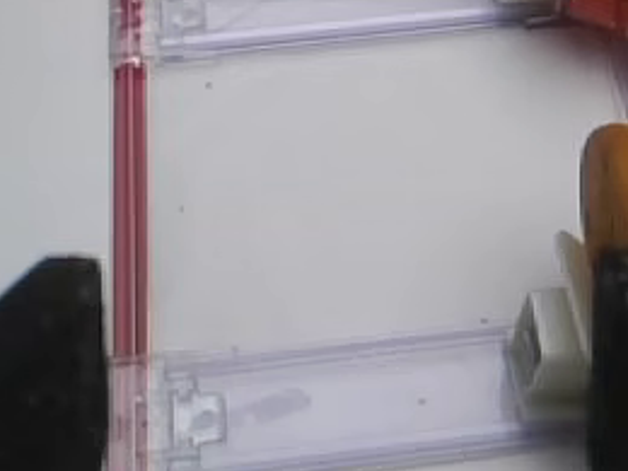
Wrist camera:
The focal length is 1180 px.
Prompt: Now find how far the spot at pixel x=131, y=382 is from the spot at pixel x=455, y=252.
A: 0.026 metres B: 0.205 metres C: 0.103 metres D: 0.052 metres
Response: C

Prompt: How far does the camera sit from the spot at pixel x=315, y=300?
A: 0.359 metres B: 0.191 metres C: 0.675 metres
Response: A

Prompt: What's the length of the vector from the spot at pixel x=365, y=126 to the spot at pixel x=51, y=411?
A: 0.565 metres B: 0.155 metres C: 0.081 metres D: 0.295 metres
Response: D

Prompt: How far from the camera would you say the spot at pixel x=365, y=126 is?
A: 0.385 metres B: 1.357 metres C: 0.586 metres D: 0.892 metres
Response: A

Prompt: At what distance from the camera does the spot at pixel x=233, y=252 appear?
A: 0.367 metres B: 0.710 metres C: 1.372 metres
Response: A

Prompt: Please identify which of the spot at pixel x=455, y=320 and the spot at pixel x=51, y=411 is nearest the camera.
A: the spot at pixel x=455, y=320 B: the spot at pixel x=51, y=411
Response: B

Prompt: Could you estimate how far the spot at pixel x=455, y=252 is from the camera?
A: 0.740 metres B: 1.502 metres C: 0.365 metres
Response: C

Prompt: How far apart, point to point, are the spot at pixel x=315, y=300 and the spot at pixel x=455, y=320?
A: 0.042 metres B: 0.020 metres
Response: A

